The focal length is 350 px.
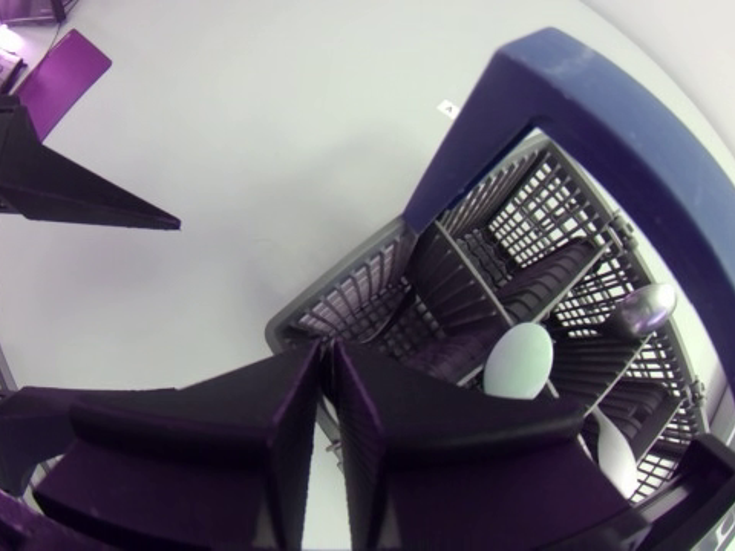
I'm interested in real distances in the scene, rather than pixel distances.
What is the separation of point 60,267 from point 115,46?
312 mm

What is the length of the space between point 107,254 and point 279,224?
0.530ft

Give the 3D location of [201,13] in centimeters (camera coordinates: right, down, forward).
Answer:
(-19.8, -32.7, 30.4)

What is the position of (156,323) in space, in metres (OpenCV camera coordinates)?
(-0.161, 0.039, 0.232)

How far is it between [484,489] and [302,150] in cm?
26.6

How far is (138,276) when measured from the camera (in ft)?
0.78

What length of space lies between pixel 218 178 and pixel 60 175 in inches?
7.26

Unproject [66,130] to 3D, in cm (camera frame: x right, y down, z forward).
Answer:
(-35.4, -17.0, 27.1)

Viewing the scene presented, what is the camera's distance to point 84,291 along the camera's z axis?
23.5 cm

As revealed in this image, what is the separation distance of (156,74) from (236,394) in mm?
391

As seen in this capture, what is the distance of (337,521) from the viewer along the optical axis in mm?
206

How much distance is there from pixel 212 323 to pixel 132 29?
0.43 meters

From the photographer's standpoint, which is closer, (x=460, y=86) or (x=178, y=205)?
(x=178, y=205)

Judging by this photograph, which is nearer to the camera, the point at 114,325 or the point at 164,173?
the point at 114,325

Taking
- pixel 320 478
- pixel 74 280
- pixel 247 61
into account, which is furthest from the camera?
pixel 247 61

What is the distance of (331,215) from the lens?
0.25 m

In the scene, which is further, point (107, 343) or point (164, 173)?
point (164, 173)

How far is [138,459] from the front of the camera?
3.3 centimetres

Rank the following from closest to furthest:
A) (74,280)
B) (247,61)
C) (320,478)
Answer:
(320,478), (74,280), (247,61)

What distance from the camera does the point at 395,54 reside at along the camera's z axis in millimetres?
284

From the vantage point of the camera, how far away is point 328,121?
26.7 cm

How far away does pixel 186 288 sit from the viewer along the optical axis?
0.24 meters

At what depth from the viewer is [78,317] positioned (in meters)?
0.23
